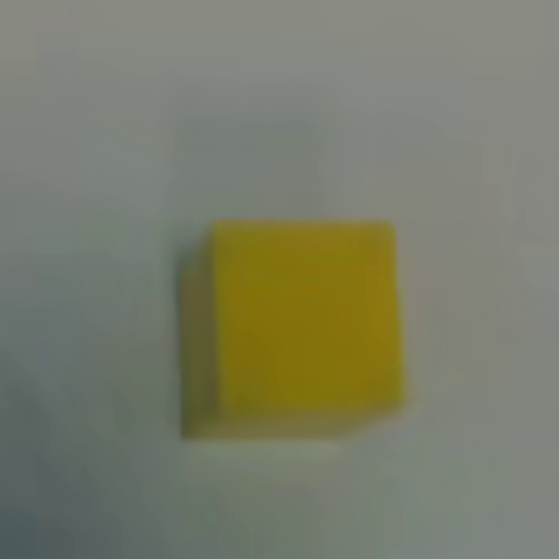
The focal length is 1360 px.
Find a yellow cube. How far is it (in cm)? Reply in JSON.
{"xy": [294, 352], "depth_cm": 27.5}
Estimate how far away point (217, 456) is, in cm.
30.8
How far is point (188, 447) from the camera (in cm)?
30.7
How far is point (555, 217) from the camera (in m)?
0.335
